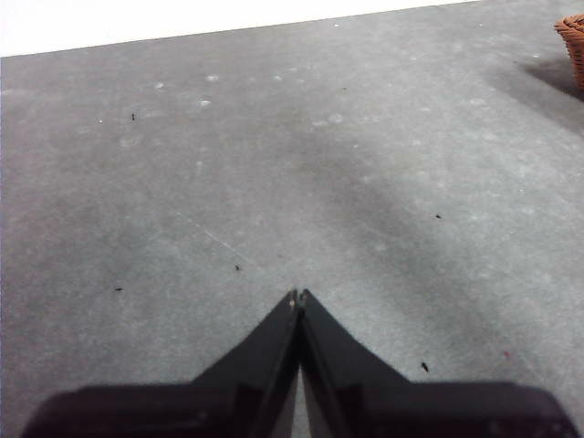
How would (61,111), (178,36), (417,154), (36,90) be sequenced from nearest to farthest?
1. (417,154)
2. (61,111)
3. (36,90)
4. (178,36)

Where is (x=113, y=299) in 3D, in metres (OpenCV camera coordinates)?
(-0.111, 0.048, 0.249)

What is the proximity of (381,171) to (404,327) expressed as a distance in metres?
0.157

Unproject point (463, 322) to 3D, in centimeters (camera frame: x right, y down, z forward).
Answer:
(9.0, 5.6, 22.7)

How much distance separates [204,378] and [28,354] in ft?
0.635

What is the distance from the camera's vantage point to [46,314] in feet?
0.797

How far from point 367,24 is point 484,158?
0.425 m

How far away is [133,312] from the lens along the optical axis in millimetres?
241

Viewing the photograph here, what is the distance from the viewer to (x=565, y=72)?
496mm

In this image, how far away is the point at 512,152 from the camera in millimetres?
361

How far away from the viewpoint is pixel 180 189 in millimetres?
336

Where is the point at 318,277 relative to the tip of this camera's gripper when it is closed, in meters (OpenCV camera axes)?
(0.012, 0.009, 0.124)

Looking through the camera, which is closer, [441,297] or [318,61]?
[441,297]

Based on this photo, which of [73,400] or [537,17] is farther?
[537,17]

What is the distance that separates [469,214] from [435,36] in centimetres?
43.0

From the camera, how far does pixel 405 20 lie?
0.689 m

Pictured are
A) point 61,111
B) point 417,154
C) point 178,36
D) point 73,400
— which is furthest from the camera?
point 178,36

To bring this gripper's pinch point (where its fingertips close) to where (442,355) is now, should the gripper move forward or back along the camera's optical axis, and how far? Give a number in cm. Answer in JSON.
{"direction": "forward", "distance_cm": 8.0}

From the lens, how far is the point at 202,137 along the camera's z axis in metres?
0.404

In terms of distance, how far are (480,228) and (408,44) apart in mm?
405

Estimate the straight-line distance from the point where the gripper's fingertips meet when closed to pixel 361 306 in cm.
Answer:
11.4

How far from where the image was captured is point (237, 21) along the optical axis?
0.688 metres

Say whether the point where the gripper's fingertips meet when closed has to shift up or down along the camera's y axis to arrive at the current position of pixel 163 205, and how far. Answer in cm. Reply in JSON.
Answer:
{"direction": "up", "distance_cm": 3.8}

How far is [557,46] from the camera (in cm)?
57.0

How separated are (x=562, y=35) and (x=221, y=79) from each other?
378 mm

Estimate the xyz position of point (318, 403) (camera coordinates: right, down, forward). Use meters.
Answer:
(0.004, 0.042, 0.094)
